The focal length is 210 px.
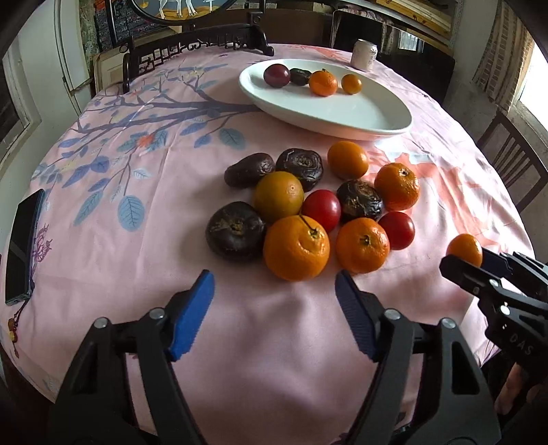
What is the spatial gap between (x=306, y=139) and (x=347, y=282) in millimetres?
169

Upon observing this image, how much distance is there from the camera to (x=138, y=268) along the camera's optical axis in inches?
5.07

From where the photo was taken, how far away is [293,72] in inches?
10.98

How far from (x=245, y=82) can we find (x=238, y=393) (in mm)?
320

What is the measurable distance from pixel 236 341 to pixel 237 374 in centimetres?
2.1

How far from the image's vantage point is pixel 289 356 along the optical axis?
10.4 cm

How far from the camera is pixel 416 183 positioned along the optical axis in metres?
0.157

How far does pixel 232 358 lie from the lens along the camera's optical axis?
0.334 feet

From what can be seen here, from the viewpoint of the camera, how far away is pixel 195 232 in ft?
0.491

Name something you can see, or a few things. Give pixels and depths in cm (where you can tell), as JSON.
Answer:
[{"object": "large orange", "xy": [296, 246], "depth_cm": 11.1}, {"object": "black phone", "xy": [22, 246]}]

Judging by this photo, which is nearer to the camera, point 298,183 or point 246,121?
point 298,183

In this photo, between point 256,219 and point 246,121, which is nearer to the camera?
point 256,219

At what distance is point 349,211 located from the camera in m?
0.150

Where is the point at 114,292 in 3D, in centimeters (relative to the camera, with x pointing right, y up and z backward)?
(-11.7, -5.5, -11.5)

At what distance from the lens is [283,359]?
0.103 meters

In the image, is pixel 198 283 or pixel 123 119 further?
pixel 123 119

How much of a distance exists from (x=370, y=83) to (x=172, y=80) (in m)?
0.383

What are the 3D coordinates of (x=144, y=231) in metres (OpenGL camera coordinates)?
(-0.104, -0.011, -0.146)
